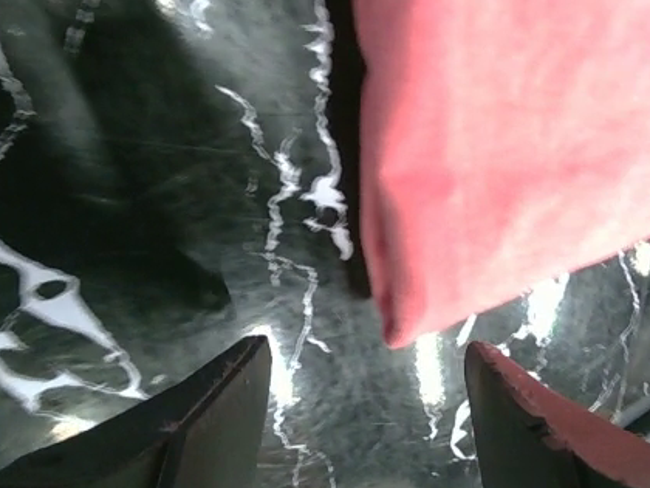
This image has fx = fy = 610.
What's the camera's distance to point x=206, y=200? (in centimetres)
Roughly 14.0 centimetres.
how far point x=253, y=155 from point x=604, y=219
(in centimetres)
Just about 10.3 centimetres.
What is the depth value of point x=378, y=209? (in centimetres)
I'd say 14.7 centimetres.
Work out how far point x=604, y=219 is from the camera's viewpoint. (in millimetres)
171 millimetres, roughly.
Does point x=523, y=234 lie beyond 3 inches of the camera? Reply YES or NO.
YES
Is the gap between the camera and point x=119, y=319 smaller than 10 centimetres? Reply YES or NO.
NO
